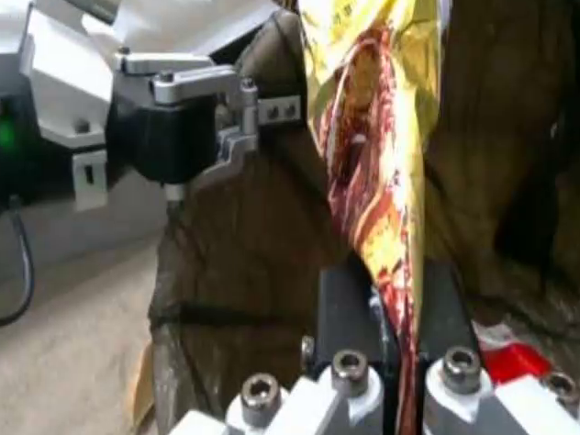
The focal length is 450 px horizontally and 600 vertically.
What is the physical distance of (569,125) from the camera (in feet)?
0.788

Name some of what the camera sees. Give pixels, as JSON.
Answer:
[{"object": "wrapper", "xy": [372, 109]}]

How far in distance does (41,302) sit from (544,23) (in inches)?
36.62

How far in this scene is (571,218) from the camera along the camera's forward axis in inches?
10.60

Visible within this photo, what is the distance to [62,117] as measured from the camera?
17.2 cm

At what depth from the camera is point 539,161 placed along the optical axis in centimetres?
26.7

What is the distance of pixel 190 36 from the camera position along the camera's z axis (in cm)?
78.7

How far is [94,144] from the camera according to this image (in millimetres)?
179

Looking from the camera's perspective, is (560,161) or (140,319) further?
(140,319)

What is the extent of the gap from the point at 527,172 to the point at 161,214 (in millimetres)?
811

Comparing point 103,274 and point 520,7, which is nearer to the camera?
point 520,7

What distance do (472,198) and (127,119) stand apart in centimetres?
22.6

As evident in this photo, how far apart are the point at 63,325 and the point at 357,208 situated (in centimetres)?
86.2

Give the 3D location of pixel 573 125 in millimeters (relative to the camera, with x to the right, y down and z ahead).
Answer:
(160, -40, 238)

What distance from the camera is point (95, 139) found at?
17.8 cm

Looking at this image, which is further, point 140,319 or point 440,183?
point 140,319

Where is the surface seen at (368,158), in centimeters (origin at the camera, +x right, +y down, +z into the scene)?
(2.0, -1.1, 11.4)

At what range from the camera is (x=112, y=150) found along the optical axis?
0.614 feet
